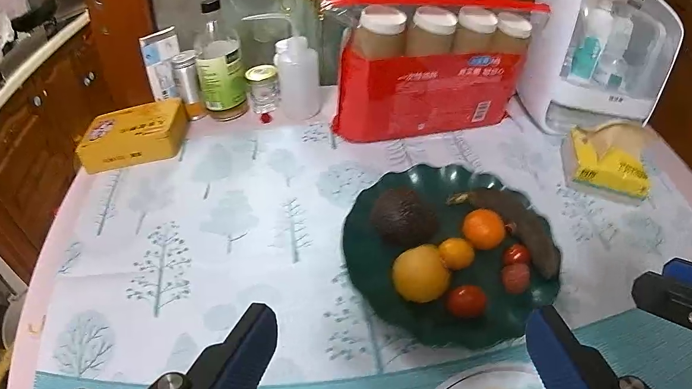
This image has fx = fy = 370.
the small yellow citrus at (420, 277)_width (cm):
5
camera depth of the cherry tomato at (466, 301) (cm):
33
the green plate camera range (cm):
37
